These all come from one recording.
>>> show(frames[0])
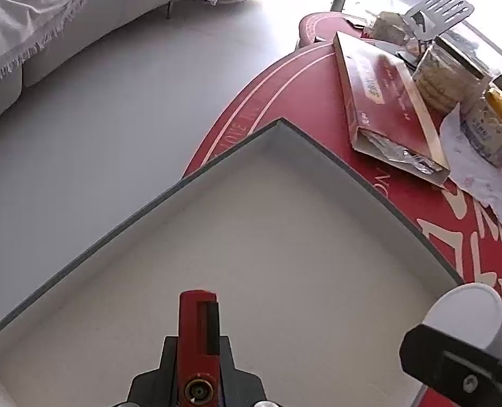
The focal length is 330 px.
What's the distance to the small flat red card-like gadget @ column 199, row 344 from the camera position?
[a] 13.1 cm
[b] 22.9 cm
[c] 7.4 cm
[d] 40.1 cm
c
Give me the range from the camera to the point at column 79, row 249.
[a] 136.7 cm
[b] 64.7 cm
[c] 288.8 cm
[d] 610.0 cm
b
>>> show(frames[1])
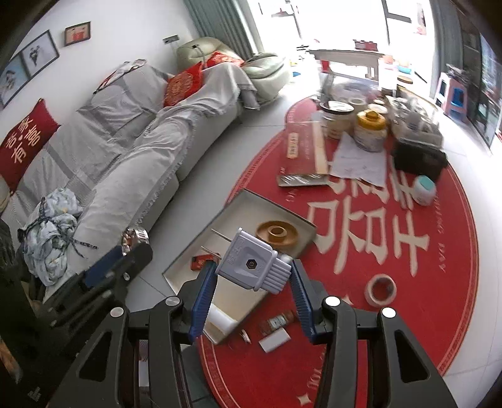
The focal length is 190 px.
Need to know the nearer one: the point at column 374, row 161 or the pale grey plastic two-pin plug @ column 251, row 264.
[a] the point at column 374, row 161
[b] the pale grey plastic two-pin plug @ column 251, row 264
b
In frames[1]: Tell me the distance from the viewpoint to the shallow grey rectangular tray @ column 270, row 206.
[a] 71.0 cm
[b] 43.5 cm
b
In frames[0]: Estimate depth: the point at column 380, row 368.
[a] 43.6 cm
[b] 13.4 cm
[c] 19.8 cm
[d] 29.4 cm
c
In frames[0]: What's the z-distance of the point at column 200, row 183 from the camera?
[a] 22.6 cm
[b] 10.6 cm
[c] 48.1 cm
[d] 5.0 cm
a
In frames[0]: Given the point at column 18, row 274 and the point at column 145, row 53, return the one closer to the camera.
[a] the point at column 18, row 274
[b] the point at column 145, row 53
a
